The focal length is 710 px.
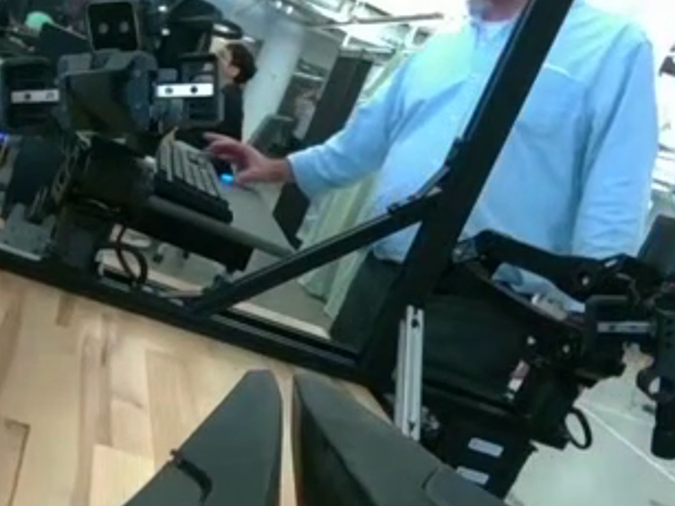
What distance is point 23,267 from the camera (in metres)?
0.538

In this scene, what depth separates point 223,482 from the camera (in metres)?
0.067

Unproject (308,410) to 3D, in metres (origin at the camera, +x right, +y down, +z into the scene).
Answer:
(-0.004, 0.020, 0.090)

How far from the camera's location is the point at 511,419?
872 millimetres

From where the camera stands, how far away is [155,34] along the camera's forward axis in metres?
0.542

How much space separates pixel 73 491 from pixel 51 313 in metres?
0.180

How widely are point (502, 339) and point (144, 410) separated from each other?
0.549 meters

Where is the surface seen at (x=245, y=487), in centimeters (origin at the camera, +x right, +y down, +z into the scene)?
(-0.9, 2.2, 6.6)

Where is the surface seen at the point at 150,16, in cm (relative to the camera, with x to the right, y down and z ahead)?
(-14.2, -18.0, 53.1)

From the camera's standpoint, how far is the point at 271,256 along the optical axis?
0.803 m

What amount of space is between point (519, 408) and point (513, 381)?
0.105 feet

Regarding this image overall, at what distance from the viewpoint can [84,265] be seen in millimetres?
584

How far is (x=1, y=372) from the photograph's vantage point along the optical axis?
0.390 metres

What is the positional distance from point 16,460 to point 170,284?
0.326m

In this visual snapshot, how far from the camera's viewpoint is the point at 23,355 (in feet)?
1.372

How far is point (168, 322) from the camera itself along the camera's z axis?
58.2cm

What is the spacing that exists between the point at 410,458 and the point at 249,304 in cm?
62.1
